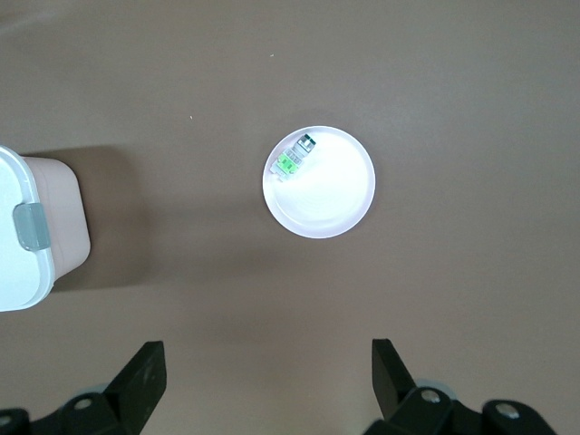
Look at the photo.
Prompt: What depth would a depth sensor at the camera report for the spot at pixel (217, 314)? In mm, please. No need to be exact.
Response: The depth is 649 millimetres.

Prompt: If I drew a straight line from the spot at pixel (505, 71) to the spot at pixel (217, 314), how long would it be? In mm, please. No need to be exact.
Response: My estimate is 634 millimetres.

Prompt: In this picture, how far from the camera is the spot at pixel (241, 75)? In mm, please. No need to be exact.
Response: Roughly 575 millimetres.

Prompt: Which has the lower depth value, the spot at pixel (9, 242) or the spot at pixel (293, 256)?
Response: The spot at pixel (9, 242) is nearer.

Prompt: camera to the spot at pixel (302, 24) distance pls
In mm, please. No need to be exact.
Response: Depth: 555 millimetres.

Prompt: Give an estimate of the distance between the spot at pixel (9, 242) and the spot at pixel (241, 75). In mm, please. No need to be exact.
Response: Just about 420 millimetres.

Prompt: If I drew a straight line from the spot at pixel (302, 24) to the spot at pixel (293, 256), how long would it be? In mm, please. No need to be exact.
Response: Close to 384 millimetres.

